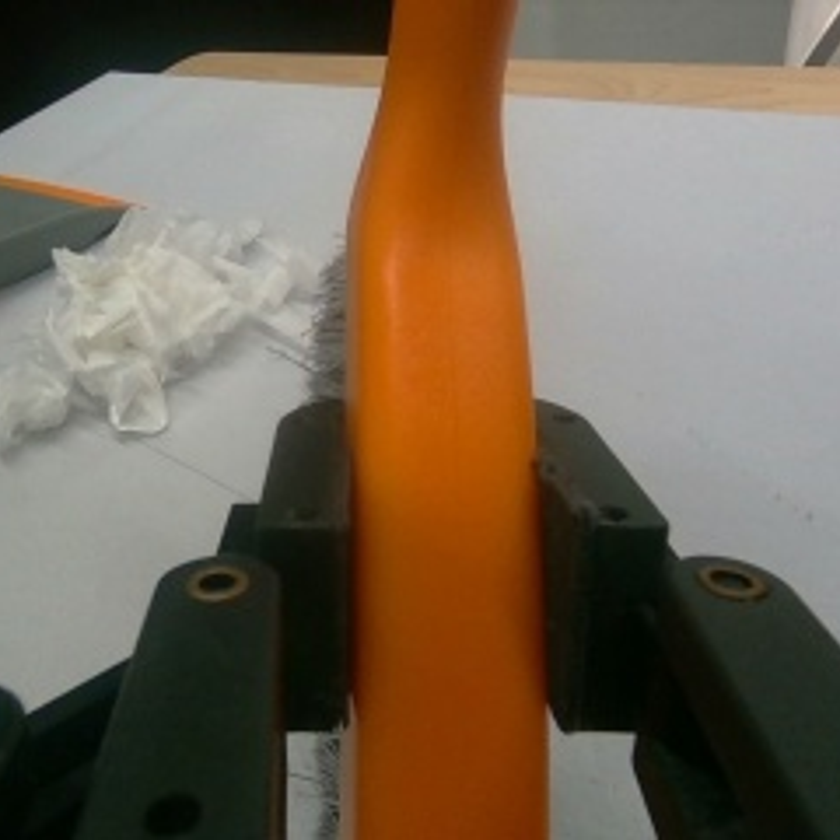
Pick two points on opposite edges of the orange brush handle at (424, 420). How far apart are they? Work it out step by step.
Actual size ≈ 2.1 cm
Edge pixels: (351, 420), (530, 420)
Size in the image = 530 − 351 = 179 px
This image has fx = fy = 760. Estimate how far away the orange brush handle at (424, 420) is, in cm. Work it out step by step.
Depth = focal length × actual size ÷ size in the image = 760 × 2.1 ÷ 179 = 8.9 cm
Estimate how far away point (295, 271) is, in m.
0.346
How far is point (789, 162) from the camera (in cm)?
32.7
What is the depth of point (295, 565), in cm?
7.6
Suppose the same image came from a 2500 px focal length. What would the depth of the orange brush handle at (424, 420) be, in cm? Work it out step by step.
Depth = focal length × actual size ÷ size in the image = 2500 × 2.1 ÷ 179 = 29.3 cm
